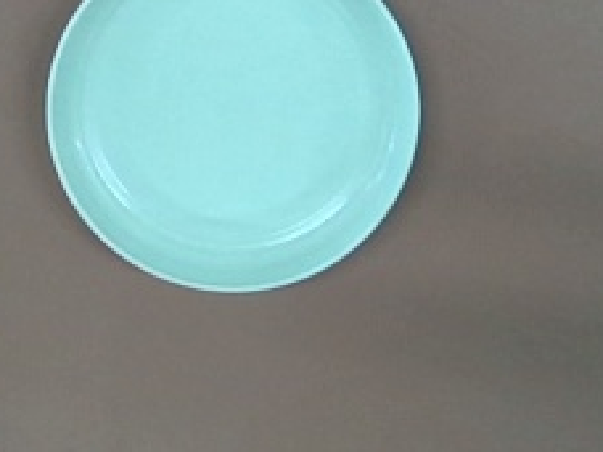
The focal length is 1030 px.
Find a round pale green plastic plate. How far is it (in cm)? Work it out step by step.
Position in the image: (231, 91)
Opposite edges: (48, 111), (419, 111)
Span in the image = 419 - 48 = 371 px
Actual span ~ 19.7 cm
Depth = focal length * actual span / span in the image = 1030 * 19.7 / 371 = 54.7 cm
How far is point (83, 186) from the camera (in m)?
0.564
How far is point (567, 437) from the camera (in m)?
0.604
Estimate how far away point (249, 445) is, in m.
0.615
